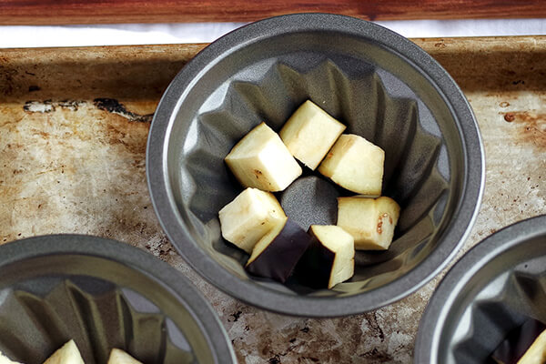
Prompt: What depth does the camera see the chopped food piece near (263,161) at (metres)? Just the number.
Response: 0.32

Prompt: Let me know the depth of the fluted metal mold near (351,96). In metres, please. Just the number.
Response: 0.33

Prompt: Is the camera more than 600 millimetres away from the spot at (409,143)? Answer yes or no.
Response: no

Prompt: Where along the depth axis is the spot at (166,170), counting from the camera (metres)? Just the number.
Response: 0.30

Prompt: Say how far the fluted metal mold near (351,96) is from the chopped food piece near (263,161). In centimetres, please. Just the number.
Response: 4

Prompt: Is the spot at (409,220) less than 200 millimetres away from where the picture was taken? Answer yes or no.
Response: no

